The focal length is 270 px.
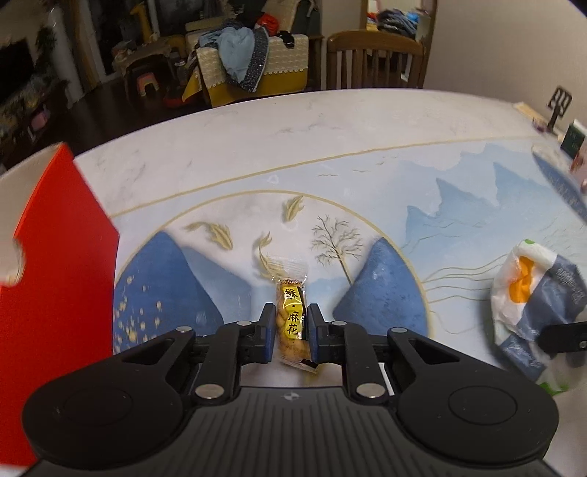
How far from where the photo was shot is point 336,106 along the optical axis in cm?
36.8

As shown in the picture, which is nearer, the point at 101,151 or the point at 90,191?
the point at 90,191

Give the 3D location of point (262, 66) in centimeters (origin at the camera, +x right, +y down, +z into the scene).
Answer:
(-16.9, -105.8, 138.2)

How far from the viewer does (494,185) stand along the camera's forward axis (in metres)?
0.266

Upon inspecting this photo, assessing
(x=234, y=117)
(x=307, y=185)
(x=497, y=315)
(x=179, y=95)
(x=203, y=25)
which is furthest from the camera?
(x=203, y=25)

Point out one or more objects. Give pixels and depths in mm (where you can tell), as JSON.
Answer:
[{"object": "wooden chair", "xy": [374, 61]}, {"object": "red open-topped box", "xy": [55, 294]}, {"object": "painted table", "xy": [330, 147], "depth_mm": 299}, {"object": "yellow label", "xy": [292, 316], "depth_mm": 141}]

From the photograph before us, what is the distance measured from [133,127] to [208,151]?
7.196 ft

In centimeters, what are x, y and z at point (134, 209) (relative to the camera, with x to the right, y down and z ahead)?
(-16.0, -3.7, 24.9)

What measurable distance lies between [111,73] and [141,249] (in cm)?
484.3

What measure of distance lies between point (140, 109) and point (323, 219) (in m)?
2.712

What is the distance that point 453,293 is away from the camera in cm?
18.7

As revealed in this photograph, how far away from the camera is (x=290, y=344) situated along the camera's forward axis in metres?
0.142

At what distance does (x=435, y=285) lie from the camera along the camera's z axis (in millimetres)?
192

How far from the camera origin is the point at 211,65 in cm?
133.9

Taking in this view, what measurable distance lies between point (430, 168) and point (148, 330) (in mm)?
322

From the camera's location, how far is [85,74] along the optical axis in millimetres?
2718

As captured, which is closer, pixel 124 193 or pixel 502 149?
pixel 124 193

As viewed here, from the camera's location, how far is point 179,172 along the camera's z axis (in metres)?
0.281
